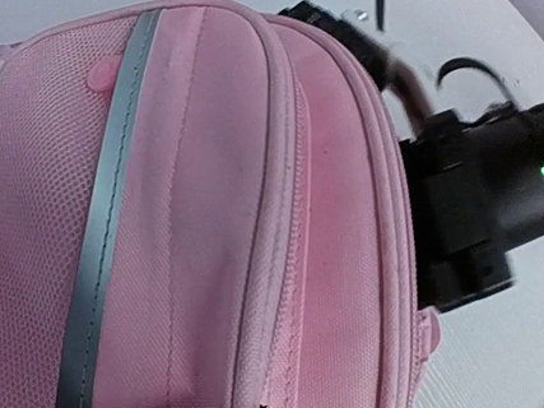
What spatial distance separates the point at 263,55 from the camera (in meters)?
0.127

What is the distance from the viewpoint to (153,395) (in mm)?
106

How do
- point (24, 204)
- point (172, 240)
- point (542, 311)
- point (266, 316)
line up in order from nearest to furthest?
point (266, 316) < point (172, 240) < point (24, 204) < point (542, 311)

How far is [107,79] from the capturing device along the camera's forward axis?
14.9 centimetres

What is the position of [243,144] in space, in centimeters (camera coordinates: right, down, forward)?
(-0.8, -1.6, 11.9)

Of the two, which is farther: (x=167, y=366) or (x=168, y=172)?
(x=168, y=172)

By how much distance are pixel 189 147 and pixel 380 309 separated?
7.2 centimetres

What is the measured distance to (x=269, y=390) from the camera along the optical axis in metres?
0.091

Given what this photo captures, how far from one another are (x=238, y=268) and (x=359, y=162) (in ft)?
0.147

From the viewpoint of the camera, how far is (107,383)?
11.1 cm

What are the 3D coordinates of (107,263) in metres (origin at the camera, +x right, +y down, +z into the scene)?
(-0.049, 0.018, 0.124)

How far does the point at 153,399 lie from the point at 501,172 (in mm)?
140

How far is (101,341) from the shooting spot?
0.116m

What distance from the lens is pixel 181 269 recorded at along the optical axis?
11.4 centimetres

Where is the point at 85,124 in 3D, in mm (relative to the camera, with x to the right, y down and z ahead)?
(-66, -29, 144)

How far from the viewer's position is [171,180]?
4.96 inches

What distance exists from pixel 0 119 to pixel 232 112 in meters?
0.111

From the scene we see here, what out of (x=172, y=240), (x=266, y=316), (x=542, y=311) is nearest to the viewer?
(x=266, y=316)

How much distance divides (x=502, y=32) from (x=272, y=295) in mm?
566

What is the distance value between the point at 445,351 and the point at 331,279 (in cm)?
27.2

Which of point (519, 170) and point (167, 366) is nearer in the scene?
point (167, 366)

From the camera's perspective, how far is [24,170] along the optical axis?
0.146m

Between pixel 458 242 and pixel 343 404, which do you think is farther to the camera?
pixel 458 242
